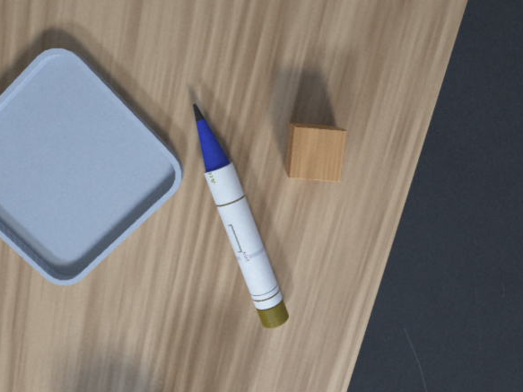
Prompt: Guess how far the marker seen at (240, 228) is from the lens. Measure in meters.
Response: approximately 0.266 m

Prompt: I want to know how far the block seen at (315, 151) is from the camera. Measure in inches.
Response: approximately 9.7 in

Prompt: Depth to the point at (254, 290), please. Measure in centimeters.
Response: approximately 27.6 cm

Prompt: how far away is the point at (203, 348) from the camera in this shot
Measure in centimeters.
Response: approximately 30.2 cm

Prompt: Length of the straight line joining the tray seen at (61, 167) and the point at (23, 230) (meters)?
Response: approximately 0.047 m

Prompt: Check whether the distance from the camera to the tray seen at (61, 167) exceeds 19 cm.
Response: yes

